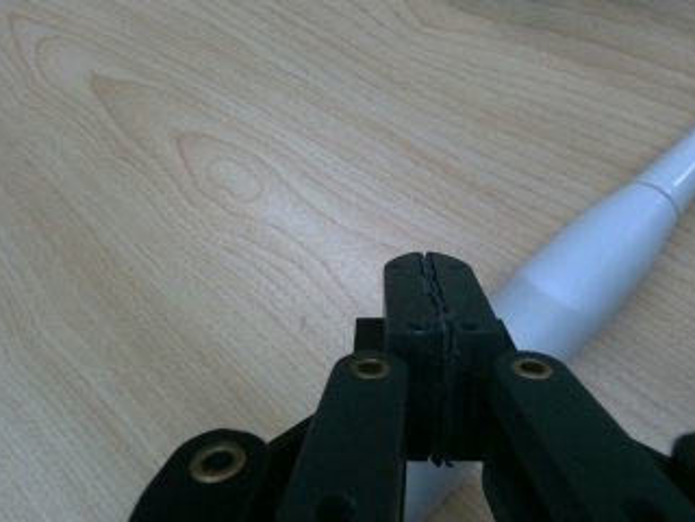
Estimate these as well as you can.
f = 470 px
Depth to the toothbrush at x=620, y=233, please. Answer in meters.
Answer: around 0.123 m
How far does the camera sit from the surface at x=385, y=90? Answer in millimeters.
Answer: around 170 mm
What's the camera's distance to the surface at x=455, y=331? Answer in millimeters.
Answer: around 76 mm
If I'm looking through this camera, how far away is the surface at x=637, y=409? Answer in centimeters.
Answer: around 11.3 cm
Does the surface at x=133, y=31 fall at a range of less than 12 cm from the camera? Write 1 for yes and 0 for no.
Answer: 0
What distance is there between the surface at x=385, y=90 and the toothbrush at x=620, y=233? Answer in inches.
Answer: around 3.7 in
